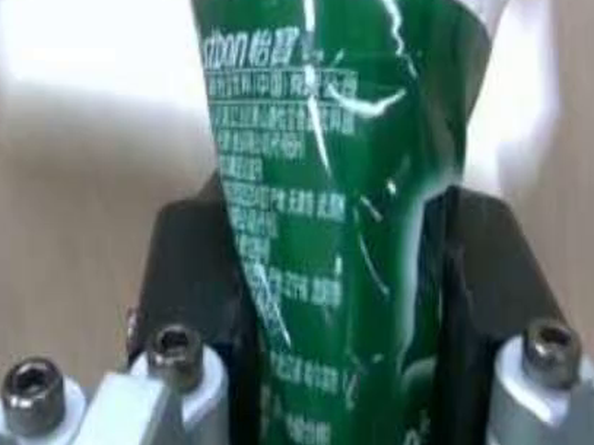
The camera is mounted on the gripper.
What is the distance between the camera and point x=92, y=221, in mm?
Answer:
Approximately 377 mm.
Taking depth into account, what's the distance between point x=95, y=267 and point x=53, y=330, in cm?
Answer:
About 3.2 cm.
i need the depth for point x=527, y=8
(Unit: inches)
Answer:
Close to 15.6 in.
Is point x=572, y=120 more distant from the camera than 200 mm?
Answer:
Yes.
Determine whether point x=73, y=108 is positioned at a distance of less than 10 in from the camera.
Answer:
No.
